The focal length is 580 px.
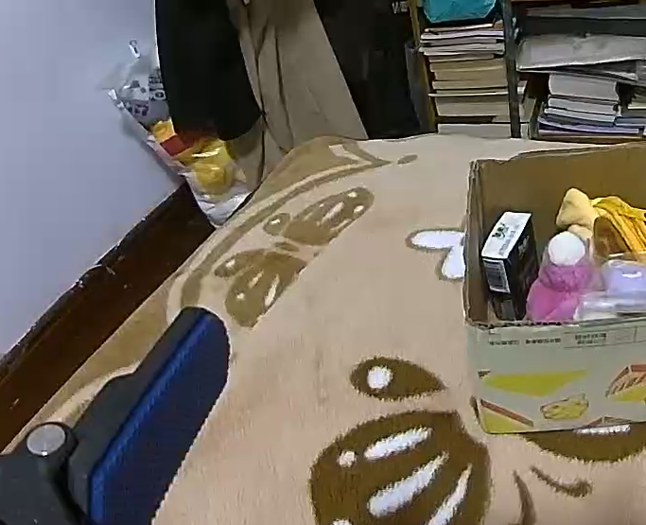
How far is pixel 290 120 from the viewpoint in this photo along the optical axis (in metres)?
1.273

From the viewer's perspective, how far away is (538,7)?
1040mm

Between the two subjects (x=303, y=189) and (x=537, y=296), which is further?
(x=303, y=189)

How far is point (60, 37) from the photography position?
3.508 feet

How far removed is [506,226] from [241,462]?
24.0 centimetres

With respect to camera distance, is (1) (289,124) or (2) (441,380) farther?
(1) (289,124)

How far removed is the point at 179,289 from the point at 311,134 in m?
0.783

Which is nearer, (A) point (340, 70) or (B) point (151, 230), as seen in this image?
(A) point (340, 70)

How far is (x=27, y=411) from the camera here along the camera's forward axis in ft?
3.754

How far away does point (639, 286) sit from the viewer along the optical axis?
258mm

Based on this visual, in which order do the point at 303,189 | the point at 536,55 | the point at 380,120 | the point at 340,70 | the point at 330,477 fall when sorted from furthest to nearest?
1. the point at 380,120
2. the point at 340,70
3. the point at 536,55
4. the point at 303,189
5. the point at 330,477

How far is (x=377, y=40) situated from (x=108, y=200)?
715mm

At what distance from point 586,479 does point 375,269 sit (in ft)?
0.813

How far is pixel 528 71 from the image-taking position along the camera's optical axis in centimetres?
110.0

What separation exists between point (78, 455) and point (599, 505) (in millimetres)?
302

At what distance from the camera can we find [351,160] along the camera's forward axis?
0.675 meters

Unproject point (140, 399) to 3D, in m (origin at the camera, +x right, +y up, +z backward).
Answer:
(-0.030, -0.022, -0.089)

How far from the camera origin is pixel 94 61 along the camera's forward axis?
114.9cm

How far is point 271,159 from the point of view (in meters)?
1.298

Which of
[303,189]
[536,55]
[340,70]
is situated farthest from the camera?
[340,70]

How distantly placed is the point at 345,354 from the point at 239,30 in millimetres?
885

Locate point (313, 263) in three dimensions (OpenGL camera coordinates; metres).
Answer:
(-0.009, -0.001, -0.520)

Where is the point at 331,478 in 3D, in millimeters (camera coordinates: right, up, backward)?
(-1, -137, -354)
